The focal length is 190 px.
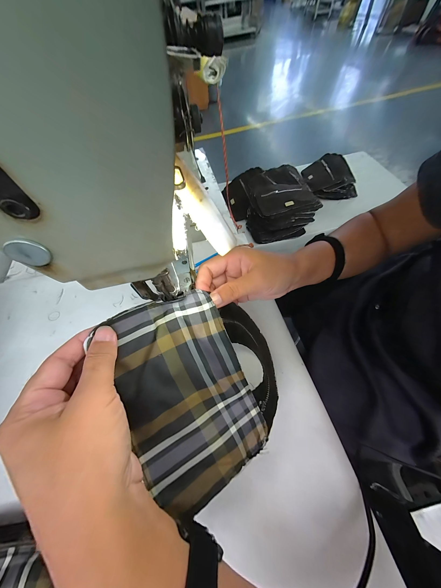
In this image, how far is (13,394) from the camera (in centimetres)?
33.0

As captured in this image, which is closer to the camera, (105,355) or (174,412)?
(105,355)

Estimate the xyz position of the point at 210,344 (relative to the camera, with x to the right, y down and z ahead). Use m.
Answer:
(-0.010, 0.050, 0.193)

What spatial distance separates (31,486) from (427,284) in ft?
1.84

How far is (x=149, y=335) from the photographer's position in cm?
19.1

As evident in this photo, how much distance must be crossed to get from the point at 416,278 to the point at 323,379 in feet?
0.86

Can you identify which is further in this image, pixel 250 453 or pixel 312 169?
pixel 312 169

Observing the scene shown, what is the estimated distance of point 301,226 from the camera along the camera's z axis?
0.72 m

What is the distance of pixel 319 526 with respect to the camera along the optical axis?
0.21m

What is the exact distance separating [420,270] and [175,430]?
48.9 centimetres

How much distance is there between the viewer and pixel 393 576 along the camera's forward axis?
0.20 metres

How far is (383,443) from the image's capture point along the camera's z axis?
0.33 m

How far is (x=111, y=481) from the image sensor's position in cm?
10.8

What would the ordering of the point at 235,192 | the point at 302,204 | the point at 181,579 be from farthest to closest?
the point at 235,192, the point at 302,204, the point at 181,579

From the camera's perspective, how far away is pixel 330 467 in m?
0.24

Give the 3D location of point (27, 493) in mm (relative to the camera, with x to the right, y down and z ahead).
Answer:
(-103, 106, 103)

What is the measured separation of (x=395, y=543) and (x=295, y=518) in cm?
41.5

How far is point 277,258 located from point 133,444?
0.25m

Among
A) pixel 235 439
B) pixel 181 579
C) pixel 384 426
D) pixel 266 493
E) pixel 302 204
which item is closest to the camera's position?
pixel 181 579

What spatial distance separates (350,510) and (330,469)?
0.117 ft

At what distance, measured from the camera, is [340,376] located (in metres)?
0.39

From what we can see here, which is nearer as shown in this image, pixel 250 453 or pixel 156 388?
pixel 156 388

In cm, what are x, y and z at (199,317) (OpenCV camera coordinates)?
(-2.1, 2.4, 19.6)
